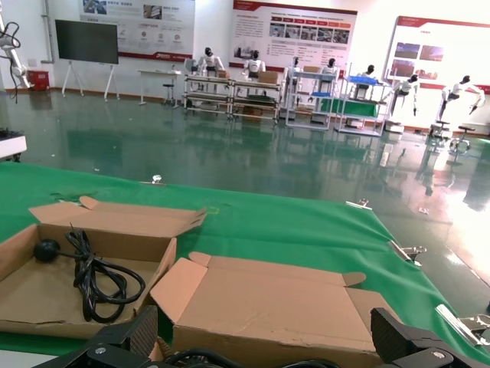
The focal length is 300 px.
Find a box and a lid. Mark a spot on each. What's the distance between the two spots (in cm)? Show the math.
Box: pixel (133, 237), depth ≈ 51.3 cm
Lid: pixel (115, 218), depth ≈ 62.6 cm
Offset across the image ≈ 8.4 cm
Depth offset = 62.6 − 51.3 = 11.3 cm
Total distance = √(offset across the image² + depth offset²) = √(8.4² + 11.3²) = 14.1 cm
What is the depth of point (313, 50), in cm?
665.8
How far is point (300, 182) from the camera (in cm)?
353.0
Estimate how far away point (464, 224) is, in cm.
294.3
